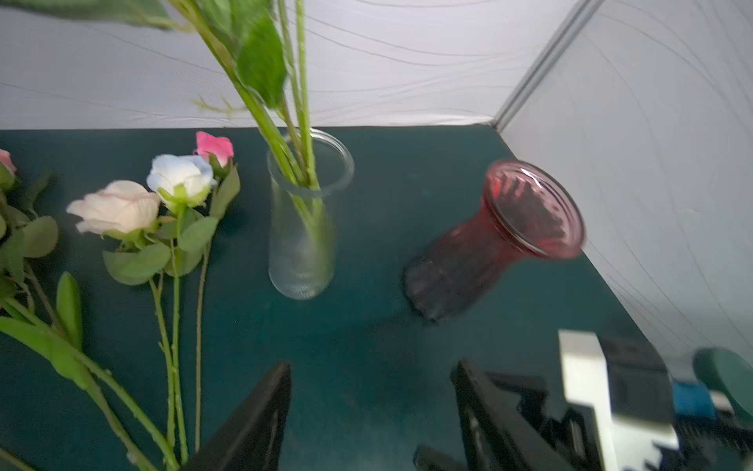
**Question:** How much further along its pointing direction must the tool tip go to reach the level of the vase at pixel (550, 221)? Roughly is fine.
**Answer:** Counting only the direction the gripper points, the vase at pixel (550, 221) is ahead of the jaw tips by 6 in.

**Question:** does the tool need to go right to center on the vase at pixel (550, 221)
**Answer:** yes

